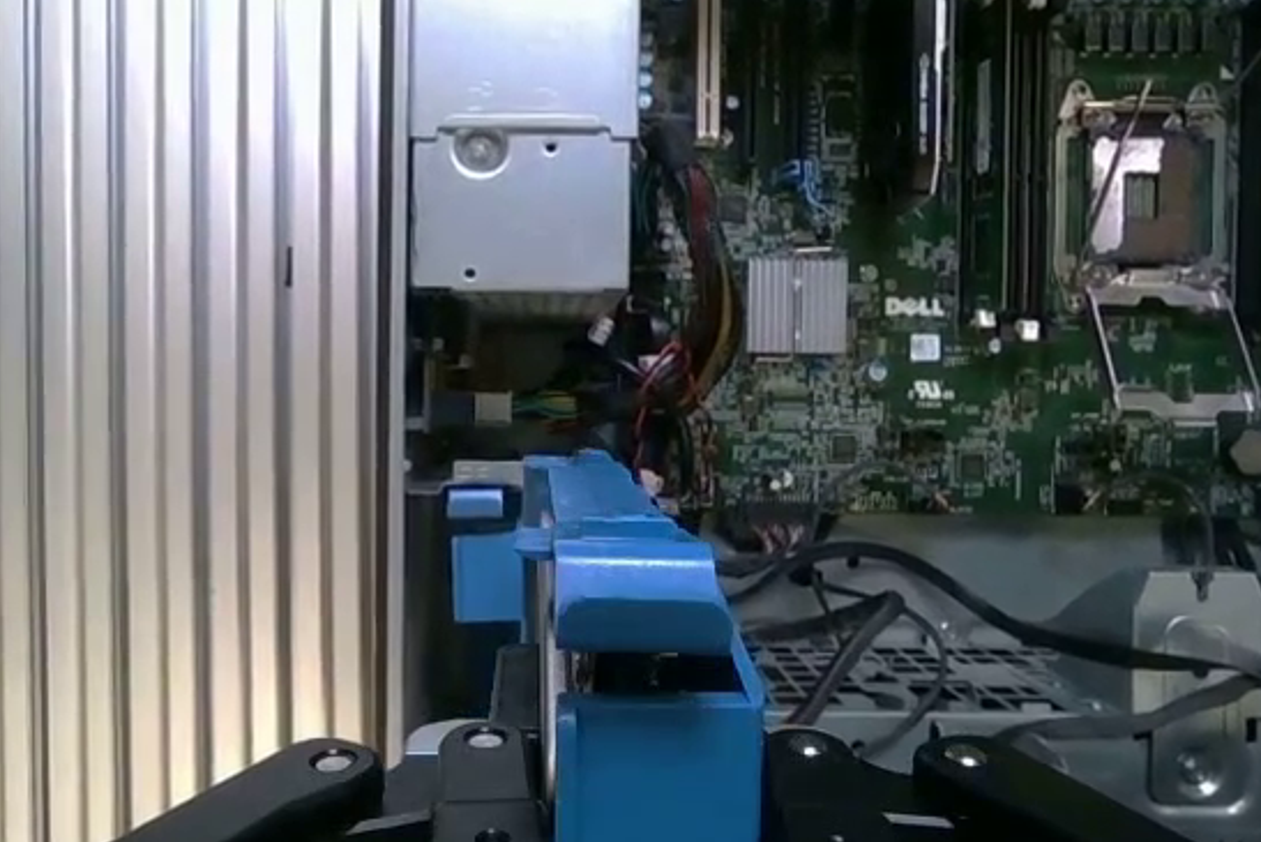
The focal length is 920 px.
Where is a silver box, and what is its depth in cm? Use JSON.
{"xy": [522, 72], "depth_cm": 26.2}
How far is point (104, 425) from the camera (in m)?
0.431
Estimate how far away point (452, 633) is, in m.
0.291
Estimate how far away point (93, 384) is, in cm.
43.1
